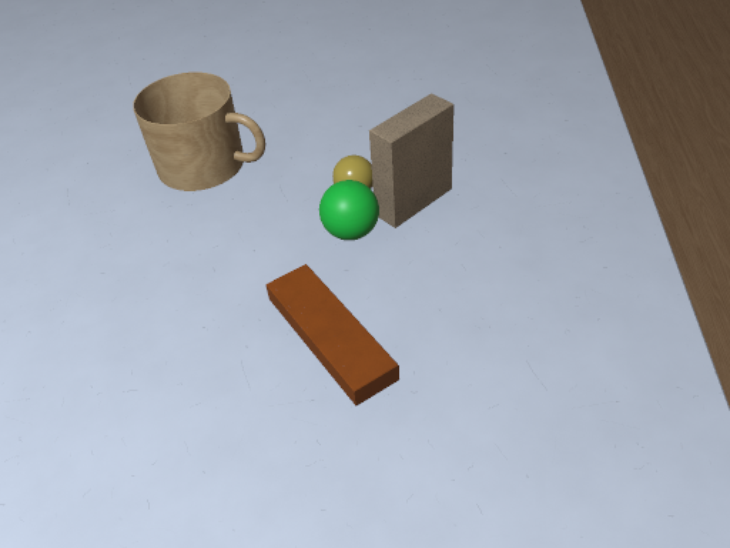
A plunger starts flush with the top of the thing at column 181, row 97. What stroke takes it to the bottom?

approximately 7.9 centimetres

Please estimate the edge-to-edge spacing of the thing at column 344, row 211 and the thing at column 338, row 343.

approximately 4.3 centimetres

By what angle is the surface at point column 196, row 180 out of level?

approximately 88 degrees

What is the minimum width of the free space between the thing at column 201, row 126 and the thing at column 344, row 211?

approximately 10.0 centimetres

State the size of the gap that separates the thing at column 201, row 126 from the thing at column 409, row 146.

approximately 13.1 centimetres

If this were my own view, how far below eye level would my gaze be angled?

approximately 46 degrees

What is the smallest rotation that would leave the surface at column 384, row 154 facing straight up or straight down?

approximately 90 degrees

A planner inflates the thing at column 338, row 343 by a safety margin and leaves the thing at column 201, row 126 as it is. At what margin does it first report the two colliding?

approximately 16.2 centimetres

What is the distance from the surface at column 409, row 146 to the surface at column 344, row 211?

approximately 8.3 centimetres

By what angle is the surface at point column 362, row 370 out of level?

approximately 0 degrees

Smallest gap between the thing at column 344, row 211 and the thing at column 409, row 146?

approximately 0.4 centimetres

